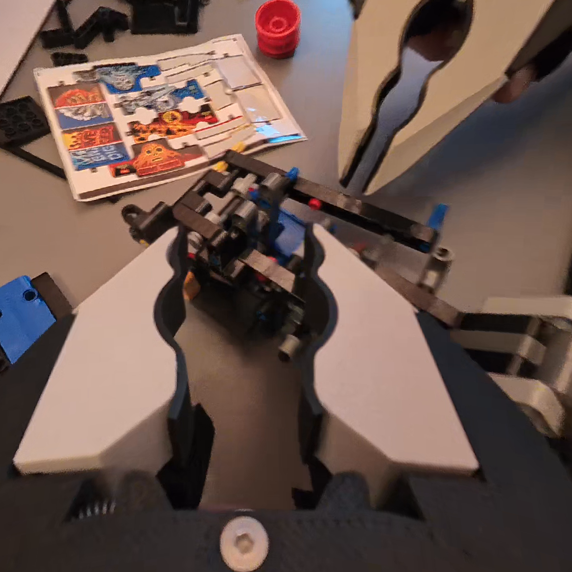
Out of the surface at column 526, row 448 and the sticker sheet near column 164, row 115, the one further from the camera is the sticker sheet near column 164, row 115.
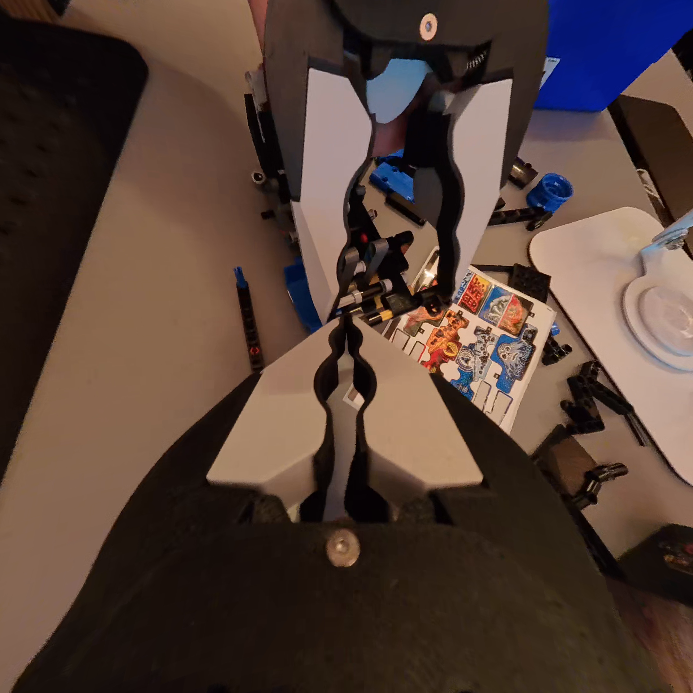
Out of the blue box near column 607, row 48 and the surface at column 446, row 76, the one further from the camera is the blue box near column 607, row 48.
